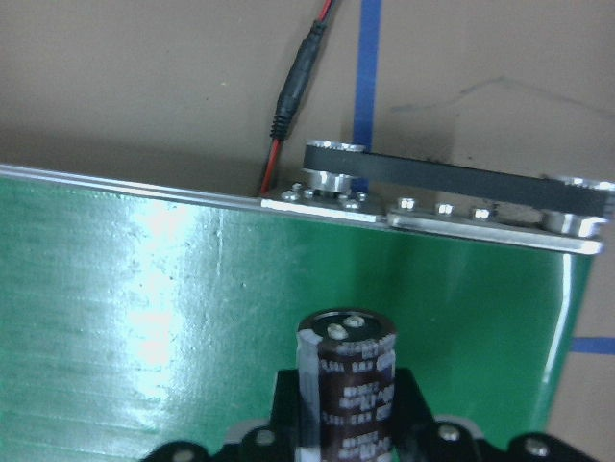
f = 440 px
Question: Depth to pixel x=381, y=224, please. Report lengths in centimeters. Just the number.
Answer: 16.9

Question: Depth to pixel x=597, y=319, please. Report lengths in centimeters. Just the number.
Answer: 23.8

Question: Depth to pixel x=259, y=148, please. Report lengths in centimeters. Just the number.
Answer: 23.7

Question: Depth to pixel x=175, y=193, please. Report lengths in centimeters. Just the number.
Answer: 17.9

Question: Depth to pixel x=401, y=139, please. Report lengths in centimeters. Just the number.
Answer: 22.9

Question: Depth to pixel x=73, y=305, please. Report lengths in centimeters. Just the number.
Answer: 18.9

